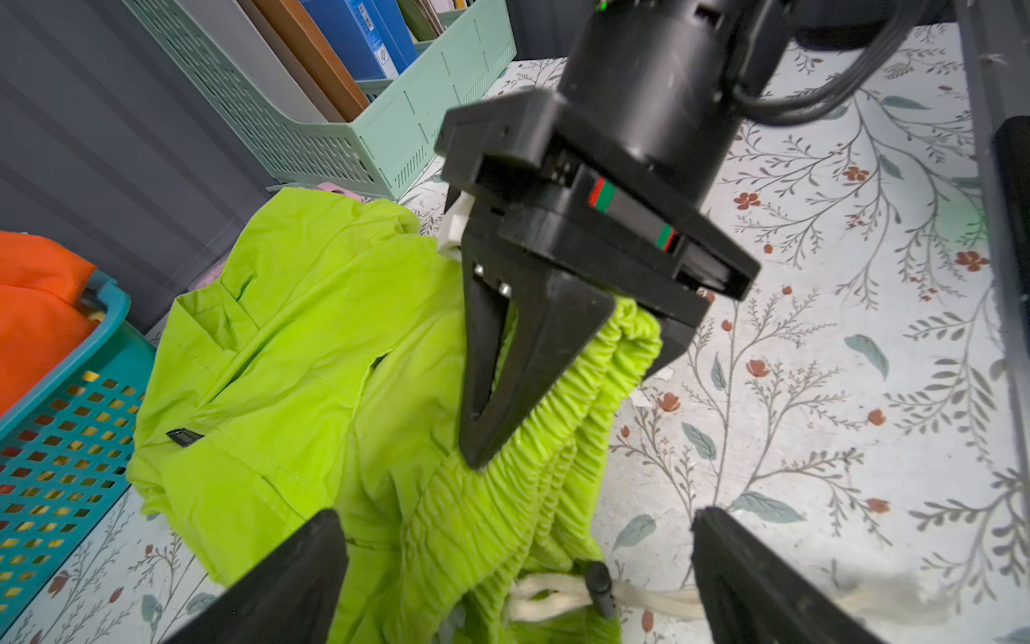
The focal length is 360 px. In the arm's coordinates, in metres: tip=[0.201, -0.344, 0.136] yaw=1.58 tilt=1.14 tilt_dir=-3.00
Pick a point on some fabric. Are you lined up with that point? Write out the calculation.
Fabric: pixel (309, 365)
Spot straight below the gripper: (532, 536)
Offset right in the picture ≈ -0.201 m
Offset up in the picture ≈ 0.134 m
Picture right, in the arm's axes = (cos(yaw), sin(yaw)) = (cos(1.58), sin(1.58)) = (-0.009, 1.000)
Picture up, in the arm's axes = (-sin(yaw), cos(yaw)) = (-1.000, -0.009)
Move = offset right × picture right + offset up × picture up = -0.201 × (-0.009, 1.000) + 0.134 × (-1.000, -0.009) = (-0.132, -0.202) m
Goal = tip + move = (0.201, -0.344) + (-0.132, -0.202) = (0.069, -0.546) m
Length of the move = √((-0.132)² + (-0.202)²) = 0.241 m
Lined up (within 0.02 m)? 0.241 ≥ 0.02, so no
